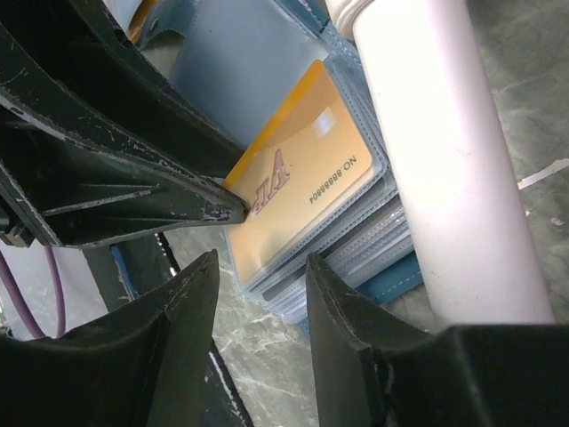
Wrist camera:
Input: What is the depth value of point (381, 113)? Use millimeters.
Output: Around 93 mm
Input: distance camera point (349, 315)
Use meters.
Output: Around 0.084 m
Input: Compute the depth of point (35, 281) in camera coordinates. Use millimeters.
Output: Around 469 mm
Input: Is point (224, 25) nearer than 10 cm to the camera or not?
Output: No
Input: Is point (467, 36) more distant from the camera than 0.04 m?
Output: Yes
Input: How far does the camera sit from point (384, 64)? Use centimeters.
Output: Around 8.7 cm
